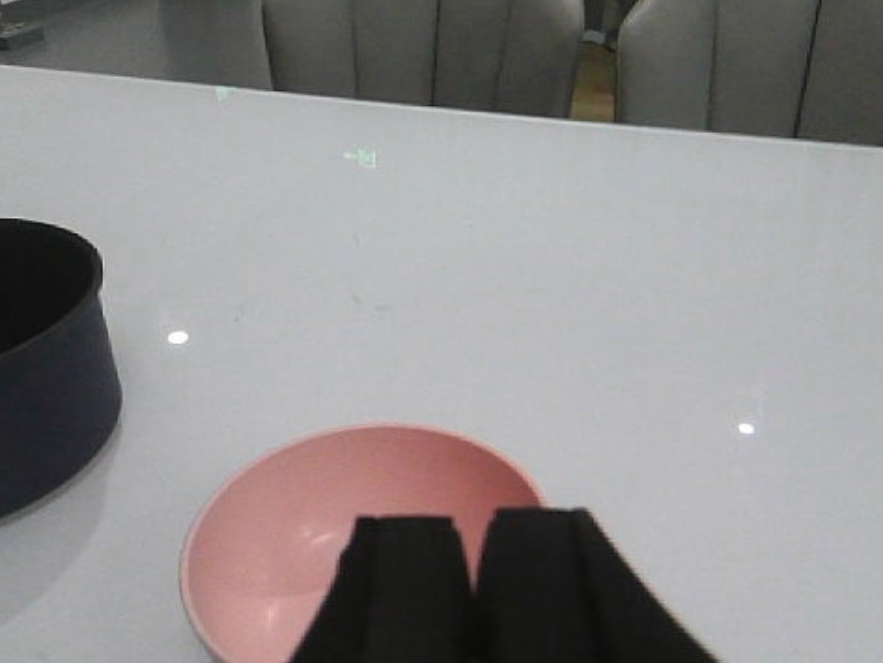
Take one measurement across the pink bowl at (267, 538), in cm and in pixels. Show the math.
Physical size ≈ 13.5 cm
Edge pixels: (186, 613), (490, 448)
Size in the image = √((490 − 186)² + (613 − 448)²) = 346 px
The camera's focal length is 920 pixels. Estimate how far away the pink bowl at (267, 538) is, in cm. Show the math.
Depth = focal length × physical size ÷ size in the image = 920 × 13.5 ÷ 346 = 35.9 cm
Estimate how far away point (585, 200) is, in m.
0.72
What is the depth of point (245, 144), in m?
0.84
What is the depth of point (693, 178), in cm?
75.7
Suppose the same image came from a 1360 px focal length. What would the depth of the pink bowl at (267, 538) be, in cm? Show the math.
Depth = focal length × physical size ÷ size in the image = 1360 × 13.5 ÷ 346 = 53.1 cm
